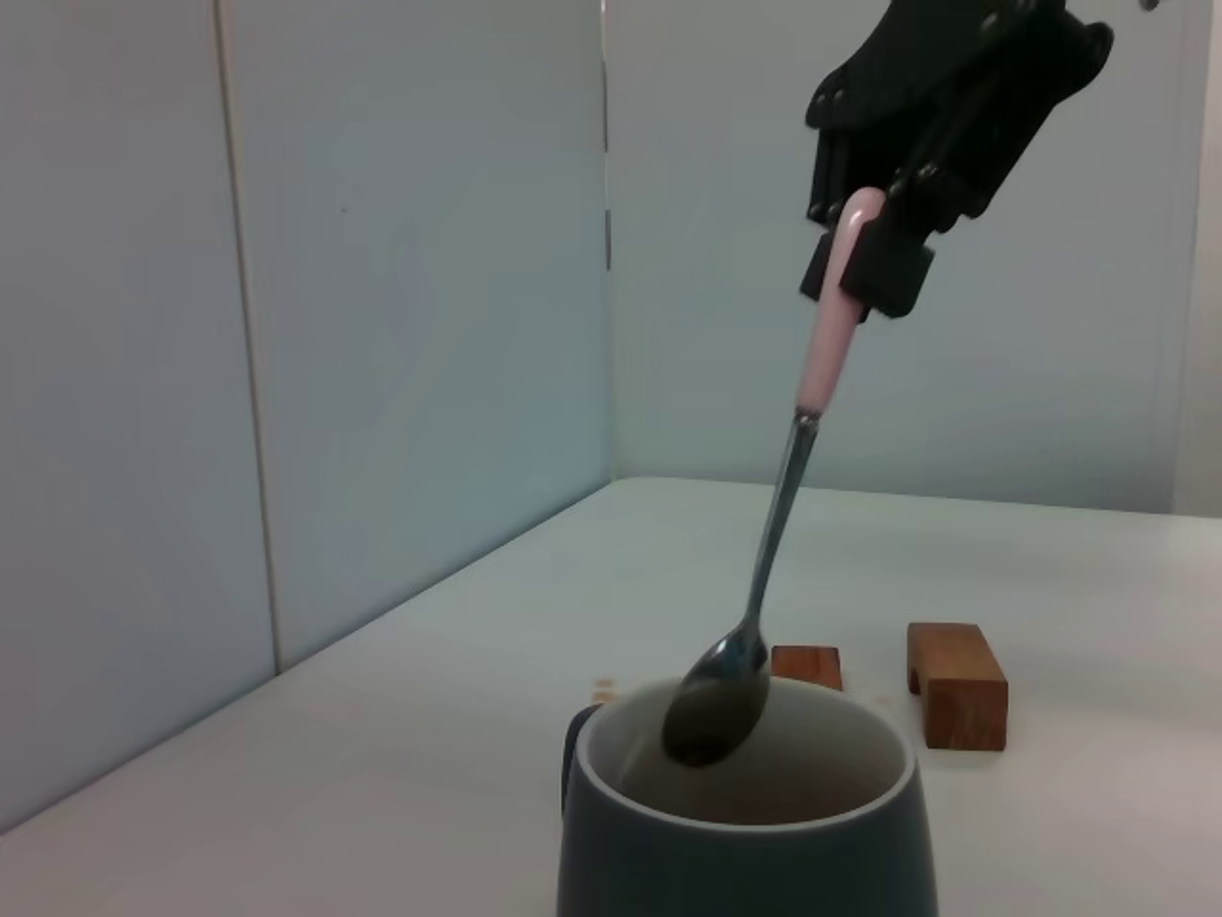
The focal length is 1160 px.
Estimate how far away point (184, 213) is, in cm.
48.9
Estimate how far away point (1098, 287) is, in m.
0.781
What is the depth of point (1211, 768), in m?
0.432
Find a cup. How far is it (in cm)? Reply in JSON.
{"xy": [745, 831], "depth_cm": 23.7}
